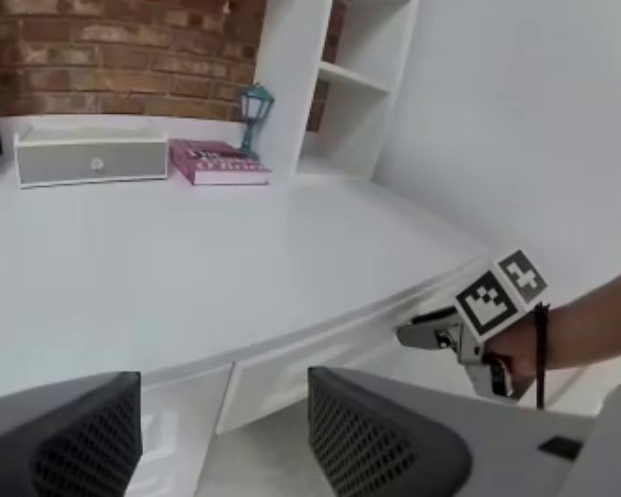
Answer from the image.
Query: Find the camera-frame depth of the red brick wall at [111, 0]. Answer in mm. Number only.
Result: 396
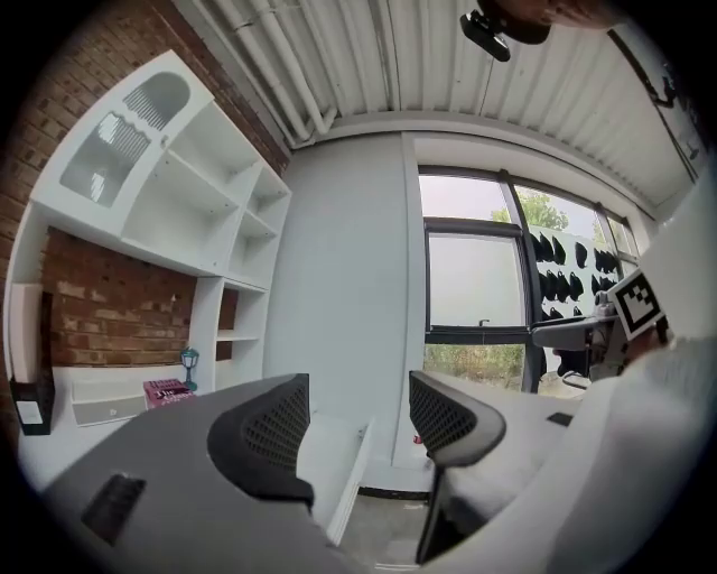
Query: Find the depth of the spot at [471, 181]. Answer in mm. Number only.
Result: 1346
